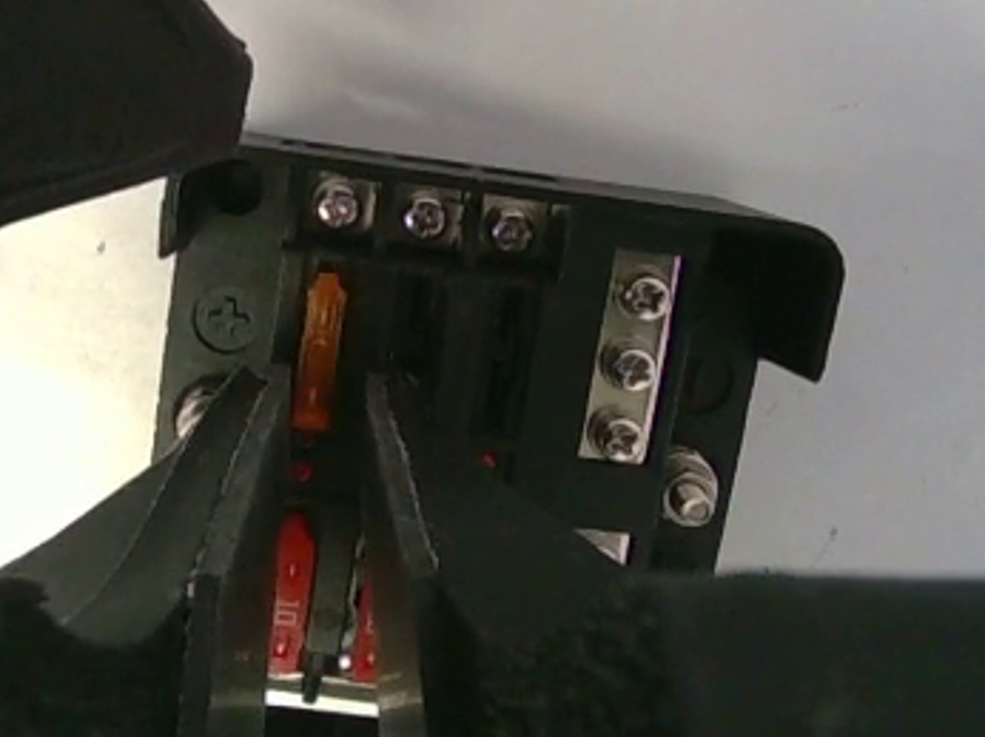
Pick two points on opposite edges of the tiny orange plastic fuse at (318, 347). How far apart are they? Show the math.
Physical size ≈ 2.1 cm
Endpoints: (309, 430), (328, 272)
Size in the image = √((328 − 309)² + (430 − 272)²) = 159 px
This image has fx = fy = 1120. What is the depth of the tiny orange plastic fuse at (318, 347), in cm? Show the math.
Distance from the camera = focal length × physical size ÷ size in the image = 1120 × 2.1 ÷ 159 = 14.8 cm
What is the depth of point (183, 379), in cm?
15.5
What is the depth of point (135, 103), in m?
0.108
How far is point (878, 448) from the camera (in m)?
0.182
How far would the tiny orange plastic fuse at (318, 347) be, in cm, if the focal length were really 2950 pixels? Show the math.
Distance from the camera = focal length × physical size ÷ size in the image = 2950 × 2.1 ÷ 159 = 39.0 cm
